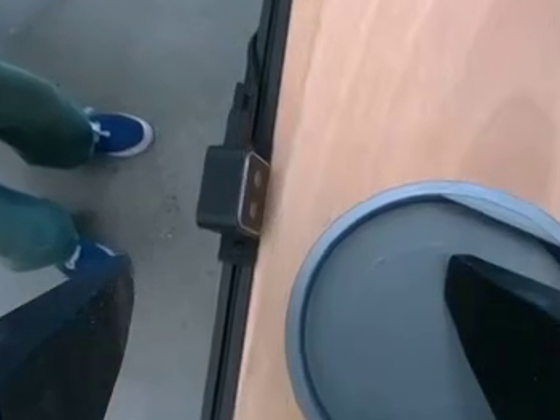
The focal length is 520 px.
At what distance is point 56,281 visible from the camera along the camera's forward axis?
1205 mm

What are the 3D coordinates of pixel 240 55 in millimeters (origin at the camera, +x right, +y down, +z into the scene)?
(-100, -383, 1258)

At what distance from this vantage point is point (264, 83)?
12.46 inches

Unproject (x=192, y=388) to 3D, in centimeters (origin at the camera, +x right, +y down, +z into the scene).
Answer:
(-19.8, 39.9, 116.6)

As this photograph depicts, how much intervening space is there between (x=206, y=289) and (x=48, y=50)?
0.80m

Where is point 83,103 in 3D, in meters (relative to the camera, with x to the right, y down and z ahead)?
(-0.518, -0.282, 1.319)

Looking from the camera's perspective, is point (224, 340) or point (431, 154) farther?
point (224, 340)

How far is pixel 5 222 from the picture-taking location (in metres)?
0.92

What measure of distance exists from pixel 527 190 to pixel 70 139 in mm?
1116

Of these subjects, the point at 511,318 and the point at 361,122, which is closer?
the point at 511,318

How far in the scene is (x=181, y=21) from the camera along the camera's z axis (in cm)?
130.3

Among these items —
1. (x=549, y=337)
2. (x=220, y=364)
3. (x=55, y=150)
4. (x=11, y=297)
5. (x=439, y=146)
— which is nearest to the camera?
(x=549, y=337)

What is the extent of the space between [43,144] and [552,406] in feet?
3.75

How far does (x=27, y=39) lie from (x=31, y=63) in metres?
0.08

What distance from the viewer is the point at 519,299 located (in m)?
0.09

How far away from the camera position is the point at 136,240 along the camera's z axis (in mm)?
1236

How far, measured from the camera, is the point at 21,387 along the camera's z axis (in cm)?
6.2

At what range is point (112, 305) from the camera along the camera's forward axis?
9.1 cm

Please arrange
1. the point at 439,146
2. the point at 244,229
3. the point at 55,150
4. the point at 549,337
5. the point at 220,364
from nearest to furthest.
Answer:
the point at 549,337
the point at 439,146
the point at 244,229
the point at 220,364
the point at 55,150

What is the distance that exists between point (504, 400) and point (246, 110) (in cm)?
23.2

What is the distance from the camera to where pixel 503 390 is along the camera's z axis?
0.308ft

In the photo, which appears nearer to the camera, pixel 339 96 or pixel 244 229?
pixel 339 96

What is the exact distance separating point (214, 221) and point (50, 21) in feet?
4.48
